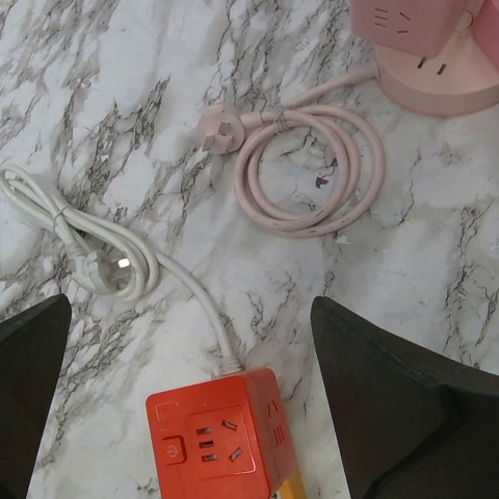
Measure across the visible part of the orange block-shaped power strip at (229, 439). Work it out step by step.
True size: about 7.9 cm
Edge pixels: (154, 452), (288, 429)
Apparent size = sqrt((288 - 154)^2 + (452 - 429)^2) = 136 px
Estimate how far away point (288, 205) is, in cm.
30.2
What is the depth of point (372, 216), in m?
0.279
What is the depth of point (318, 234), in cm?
28.9
